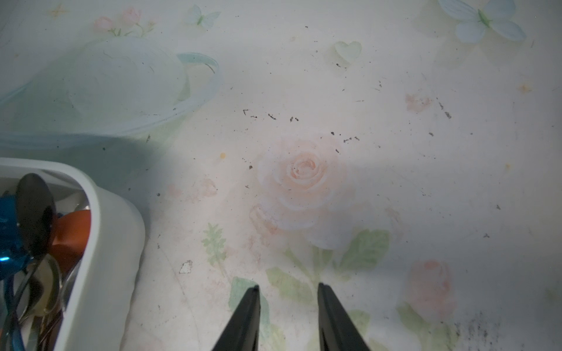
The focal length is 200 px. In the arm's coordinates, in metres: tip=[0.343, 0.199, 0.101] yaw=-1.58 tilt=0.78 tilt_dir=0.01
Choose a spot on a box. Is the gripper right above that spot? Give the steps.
Box: at (100, 206)
Going straight down, the gripper lands at: (285, 271)
Offset right in the picture ≈ -0.121 m
Offset up in the picture ≈ 0.042 m
Picture right, in the arm's axes = (cos(yaw), sin(yaw)) = (cos(-1.58), sin(-1.58)) = (-0.009, -1.000)
Picture up, in the arm's axes = (-sin(yaw), cos(yaw)) = (1.000, -0.009)
Move = offset right * picture right + offset up * picture up = -0.121 * (-0.009, -1.000) + 0.042 * (1.000, -0.009) = (0.043, 0.121) m
New position = tip + move = (0.343, 0.199) + (0.043, 0.121) = (0.386, 0.320) m
Distance to move = sqrt(0.043^2 + 0.121^2) = 0.128 m
Lined up (within 0.02 m)? 0.128 >= 0.02, so no
